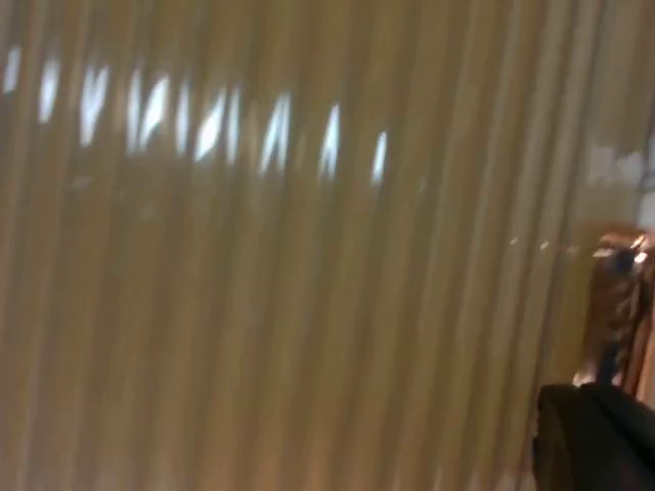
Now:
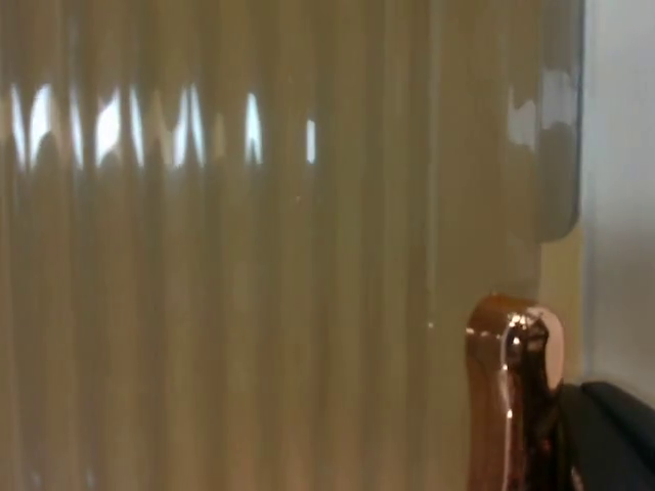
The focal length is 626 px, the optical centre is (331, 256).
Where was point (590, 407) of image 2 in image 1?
on the gripper
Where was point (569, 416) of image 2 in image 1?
on the gripper
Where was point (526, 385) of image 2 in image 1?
moved
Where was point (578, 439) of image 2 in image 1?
on the gripper
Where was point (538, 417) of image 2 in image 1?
on the gripper
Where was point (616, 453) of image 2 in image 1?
on the gripper
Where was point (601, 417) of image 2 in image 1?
on the gripper
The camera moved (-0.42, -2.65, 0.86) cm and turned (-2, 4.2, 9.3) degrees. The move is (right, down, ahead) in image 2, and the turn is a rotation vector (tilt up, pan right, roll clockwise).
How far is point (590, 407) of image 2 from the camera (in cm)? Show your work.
In image 1: it moves with the camera, so can't triangulate
Estimated depth: about 10.6 cm
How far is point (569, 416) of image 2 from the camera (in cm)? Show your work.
In image 1: it moves with the camera, so can't triangulate
Estimated depth: about 10.2 cm
